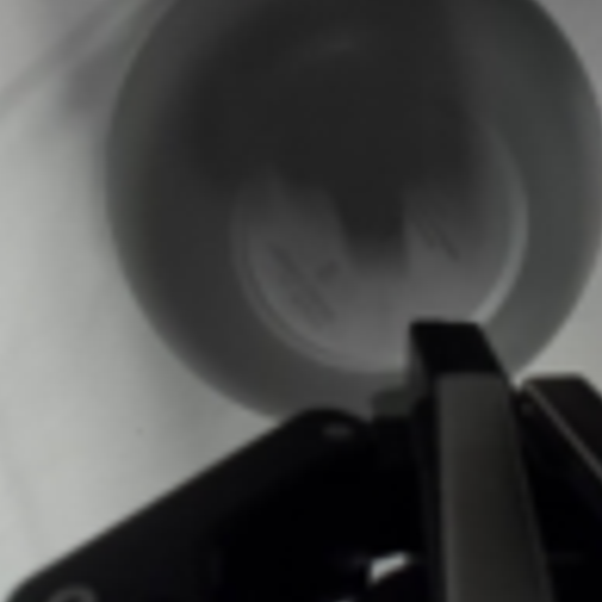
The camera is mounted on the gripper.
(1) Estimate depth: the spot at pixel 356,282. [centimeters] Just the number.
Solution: 21.4
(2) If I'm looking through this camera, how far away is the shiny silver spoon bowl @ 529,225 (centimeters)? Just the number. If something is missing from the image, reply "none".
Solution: none
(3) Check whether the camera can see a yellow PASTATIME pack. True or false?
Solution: False
